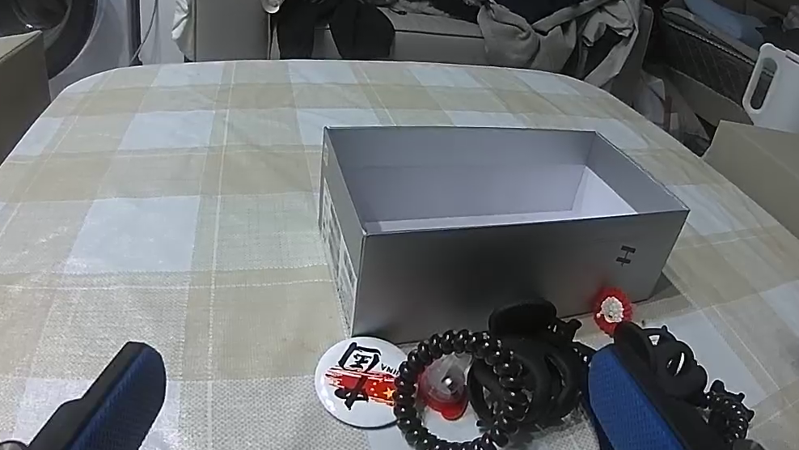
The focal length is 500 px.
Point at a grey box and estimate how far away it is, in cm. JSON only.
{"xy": [418, 244], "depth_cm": 19.4}
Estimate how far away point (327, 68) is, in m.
0.563
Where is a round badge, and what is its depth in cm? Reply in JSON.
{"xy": [356, 371], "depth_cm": 20.0}
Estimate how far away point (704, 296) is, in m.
0.271
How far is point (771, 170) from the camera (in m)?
0.394
